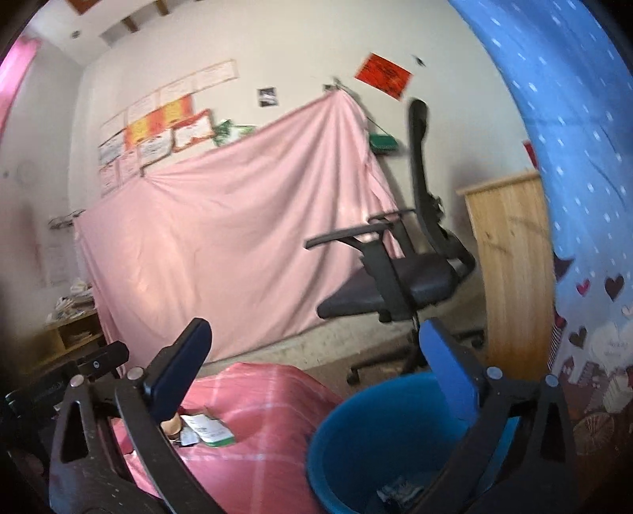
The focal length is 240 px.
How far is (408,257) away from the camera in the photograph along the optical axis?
0.958 m

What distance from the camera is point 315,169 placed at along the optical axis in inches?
46.48

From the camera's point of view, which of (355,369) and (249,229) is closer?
(355,369)

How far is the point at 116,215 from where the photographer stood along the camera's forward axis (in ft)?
3.602

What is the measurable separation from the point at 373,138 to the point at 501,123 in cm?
121.9

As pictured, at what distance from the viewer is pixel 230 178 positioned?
1.159 metres

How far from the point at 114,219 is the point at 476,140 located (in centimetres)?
237.6

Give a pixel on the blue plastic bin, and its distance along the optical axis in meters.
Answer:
(376, 426), 0.293 meters

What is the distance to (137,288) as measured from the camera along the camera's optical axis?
1112 millimetres

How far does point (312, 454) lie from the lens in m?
0.215

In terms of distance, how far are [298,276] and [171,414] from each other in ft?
3.667

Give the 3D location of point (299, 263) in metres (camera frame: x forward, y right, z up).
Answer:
(1.179, -0.064, -0.054)

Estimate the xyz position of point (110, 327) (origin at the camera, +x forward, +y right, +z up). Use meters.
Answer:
(0.990, -1.171, -0.434)

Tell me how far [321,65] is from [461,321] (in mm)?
1729

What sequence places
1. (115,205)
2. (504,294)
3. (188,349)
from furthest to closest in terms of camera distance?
(115,205)
(504,294)
(188,349)

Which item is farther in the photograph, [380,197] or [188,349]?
[380,197]

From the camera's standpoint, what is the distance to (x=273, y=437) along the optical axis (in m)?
0.218

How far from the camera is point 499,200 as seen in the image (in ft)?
1.427
